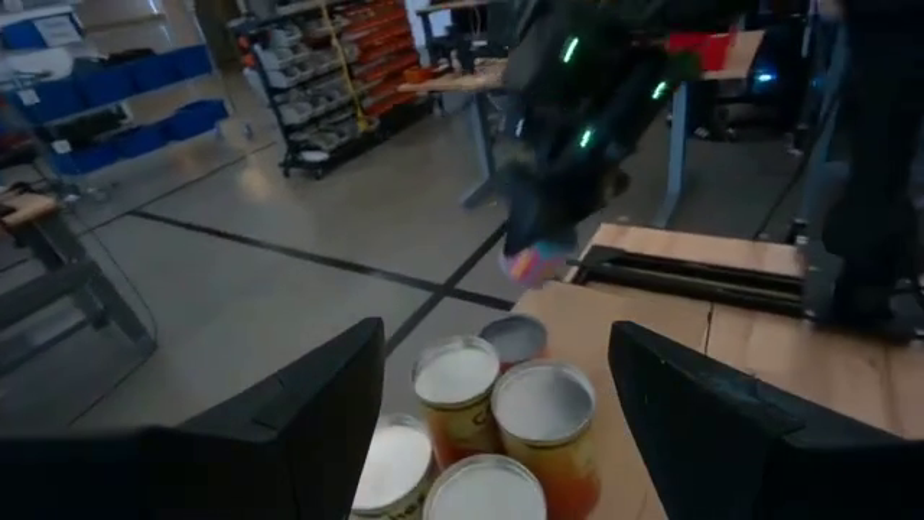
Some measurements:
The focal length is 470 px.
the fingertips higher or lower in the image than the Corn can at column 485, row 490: higher
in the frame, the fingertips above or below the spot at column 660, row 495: above
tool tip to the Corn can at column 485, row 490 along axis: 10.9 cm
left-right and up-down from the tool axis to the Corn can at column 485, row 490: 0.1 cm to the right and 15.6 cm down
